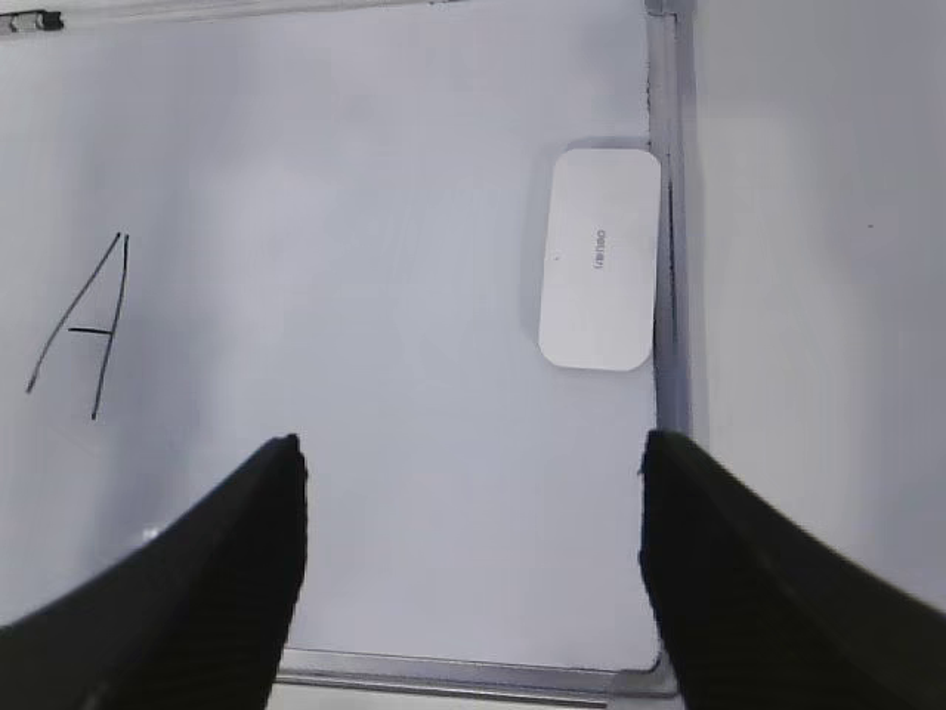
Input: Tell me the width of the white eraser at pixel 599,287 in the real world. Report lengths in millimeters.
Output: approx. 60 mm
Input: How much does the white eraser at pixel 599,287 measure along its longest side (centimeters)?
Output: approx. 12.9 cm
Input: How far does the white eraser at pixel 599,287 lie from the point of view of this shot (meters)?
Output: approx. 0.398 m
